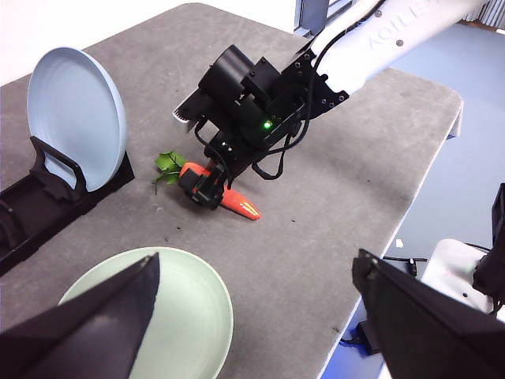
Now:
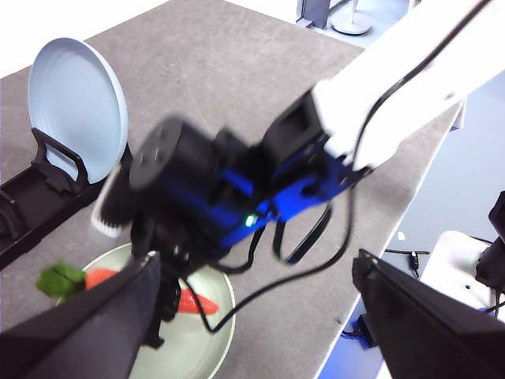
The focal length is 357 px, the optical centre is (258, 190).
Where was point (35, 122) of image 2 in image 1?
[34, 130]
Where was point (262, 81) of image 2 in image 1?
hidden
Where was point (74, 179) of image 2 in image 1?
[72, 187]
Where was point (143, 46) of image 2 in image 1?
[142, 55]
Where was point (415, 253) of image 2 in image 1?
[413, 261]
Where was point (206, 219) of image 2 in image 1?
moved
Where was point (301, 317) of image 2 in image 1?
[299, 325]
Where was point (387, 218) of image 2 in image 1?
[384, 226]
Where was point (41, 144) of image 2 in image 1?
[40, 152]
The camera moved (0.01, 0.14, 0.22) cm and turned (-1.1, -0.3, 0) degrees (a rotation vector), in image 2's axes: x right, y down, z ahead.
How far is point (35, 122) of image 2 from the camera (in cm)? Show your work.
Match in image 1: (34, 130)
Lens distortion: small
Corrected for the turn = (34, 130) rotated by (1.1, 0.3, 0) degrees = (36, 123)
Shift in x = 36 - 35 = 1 px, too small to triangulate
Depth by eye ≈ 53.8 cm
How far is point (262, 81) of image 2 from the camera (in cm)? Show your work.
Match in image 1: hidden, so can't triangulate
Depth by eye ≈ 73.6 cm
